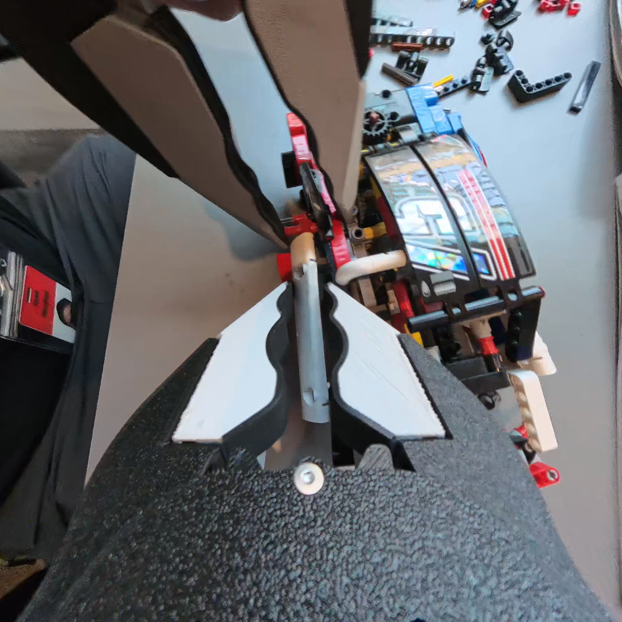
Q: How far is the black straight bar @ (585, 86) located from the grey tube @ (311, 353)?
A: 0.301 m.
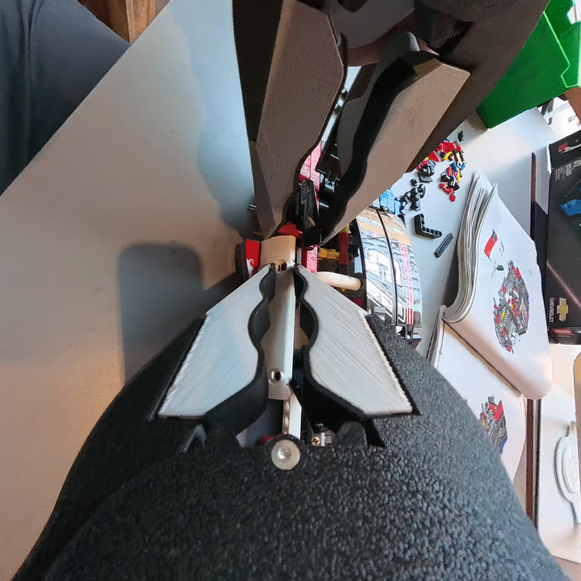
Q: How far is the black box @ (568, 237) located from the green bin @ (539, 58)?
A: 0.299 m.
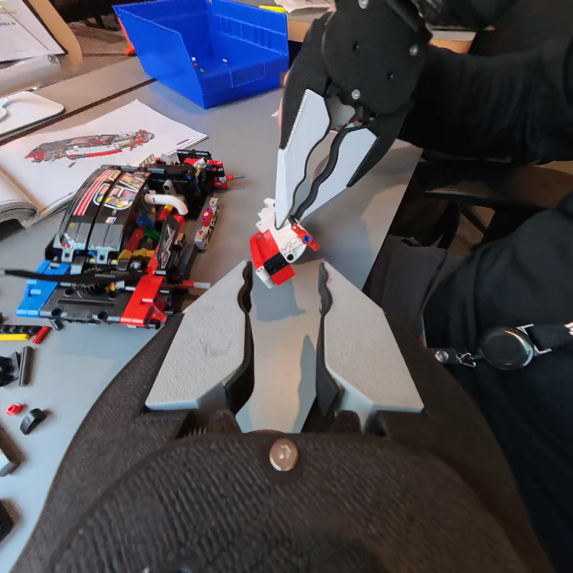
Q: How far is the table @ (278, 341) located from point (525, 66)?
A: 0.391 m.
